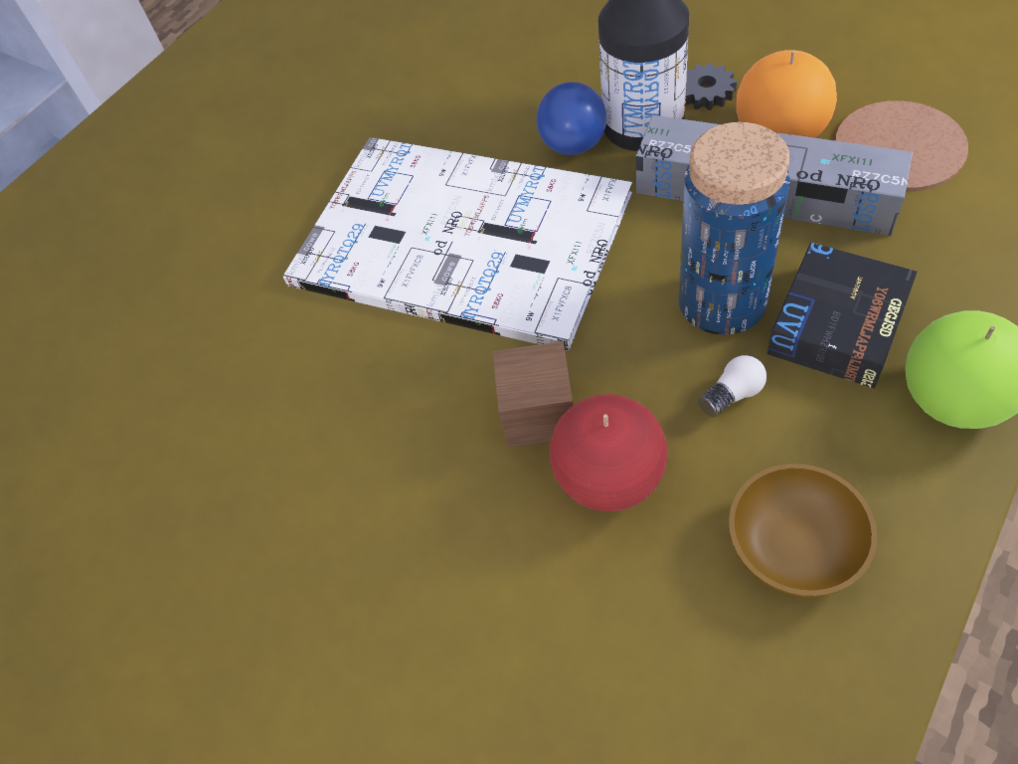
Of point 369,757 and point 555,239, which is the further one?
point 555,239

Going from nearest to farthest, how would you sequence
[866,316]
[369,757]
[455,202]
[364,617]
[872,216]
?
[369,757]
[364,617]
[866,316]
[872,216]
[455,202]

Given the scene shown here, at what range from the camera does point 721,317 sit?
60.3 cm

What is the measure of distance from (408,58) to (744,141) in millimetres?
423

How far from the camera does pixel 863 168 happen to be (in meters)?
0.639

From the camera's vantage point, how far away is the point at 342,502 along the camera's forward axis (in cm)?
59.1

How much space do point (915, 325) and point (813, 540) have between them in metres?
0.180

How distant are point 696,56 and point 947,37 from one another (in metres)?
0.210

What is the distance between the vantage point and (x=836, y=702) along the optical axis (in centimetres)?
48.6

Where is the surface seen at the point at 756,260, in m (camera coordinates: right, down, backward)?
(0.153, -0.076, -0.557)

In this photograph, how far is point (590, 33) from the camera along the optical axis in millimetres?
826

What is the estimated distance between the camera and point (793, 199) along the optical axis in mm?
657

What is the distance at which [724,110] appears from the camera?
74.8 cm

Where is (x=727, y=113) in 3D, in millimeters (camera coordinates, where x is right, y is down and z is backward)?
(181, -223, -745)

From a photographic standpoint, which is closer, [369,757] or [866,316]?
[369,757]

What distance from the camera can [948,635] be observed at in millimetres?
498

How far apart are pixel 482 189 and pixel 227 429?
0.889 feet
